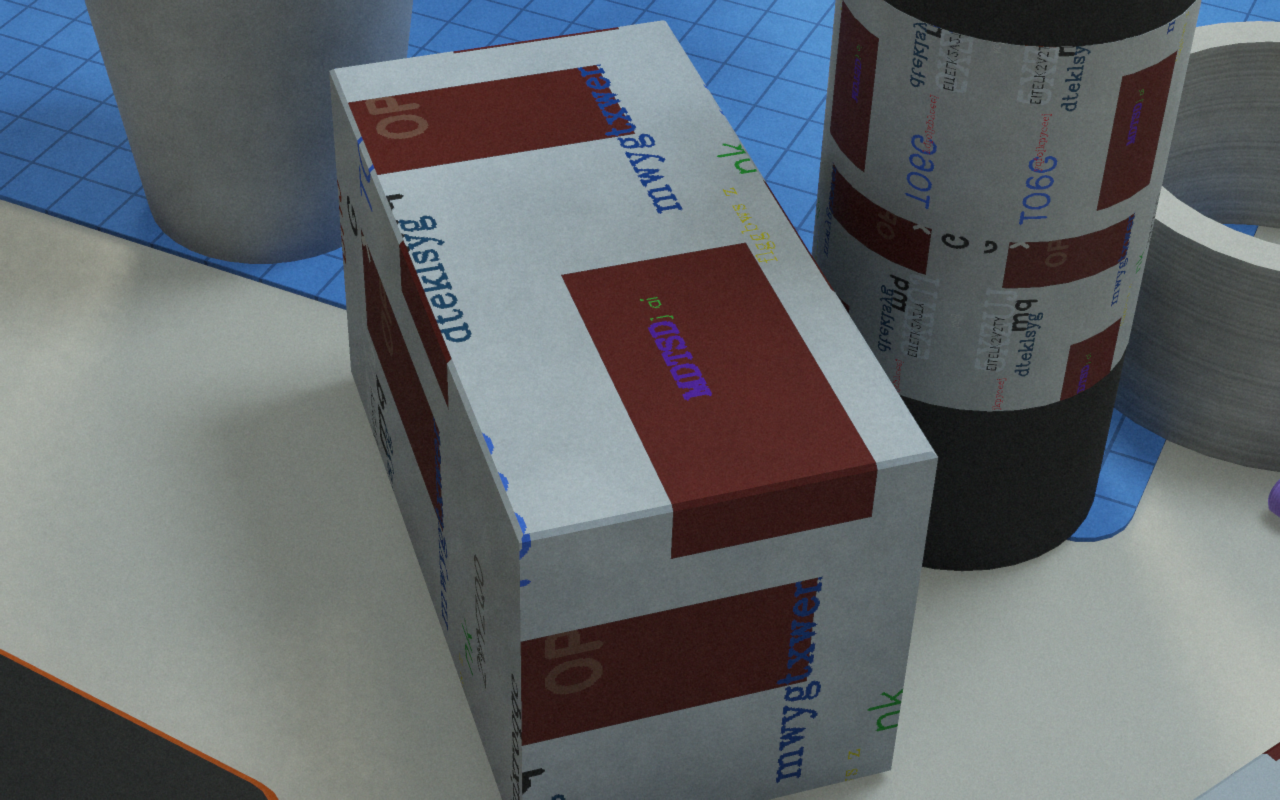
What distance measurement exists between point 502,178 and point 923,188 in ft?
0.239

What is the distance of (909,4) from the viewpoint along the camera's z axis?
1.181 ft

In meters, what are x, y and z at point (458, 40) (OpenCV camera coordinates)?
(-0.045, -0.089, 0.568)

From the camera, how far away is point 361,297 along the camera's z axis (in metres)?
0.435

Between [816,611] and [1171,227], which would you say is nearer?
[816,611]

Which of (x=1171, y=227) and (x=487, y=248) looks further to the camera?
(x=1171, y=227)

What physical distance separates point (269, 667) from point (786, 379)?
115 mm

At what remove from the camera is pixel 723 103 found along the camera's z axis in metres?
0.549

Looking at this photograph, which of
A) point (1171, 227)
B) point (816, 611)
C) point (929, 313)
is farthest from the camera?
point (1171, 227)

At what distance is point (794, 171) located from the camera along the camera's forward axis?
528 mm

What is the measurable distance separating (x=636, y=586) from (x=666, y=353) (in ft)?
0.132

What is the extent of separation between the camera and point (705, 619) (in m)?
0.351

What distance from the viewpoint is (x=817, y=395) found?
0.353 metres

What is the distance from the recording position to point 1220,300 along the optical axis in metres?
0.434

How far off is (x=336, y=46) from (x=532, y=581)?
16.6 cm

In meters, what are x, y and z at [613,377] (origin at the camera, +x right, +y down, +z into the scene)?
(-0.004, -0.004, 0.355)

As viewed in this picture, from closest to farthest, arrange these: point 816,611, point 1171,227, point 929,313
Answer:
point 816,611, point 929,313, point 1171,227

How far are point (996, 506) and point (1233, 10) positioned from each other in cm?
22.5

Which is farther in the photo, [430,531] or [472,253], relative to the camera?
[430,531]

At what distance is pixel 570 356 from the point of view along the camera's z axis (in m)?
0.359

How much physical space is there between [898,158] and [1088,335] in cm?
5.1

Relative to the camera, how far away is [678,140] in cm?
40.5

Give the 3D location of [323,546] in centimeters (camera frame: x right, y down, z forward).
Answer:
(-6.0, 2.8, 43.2)
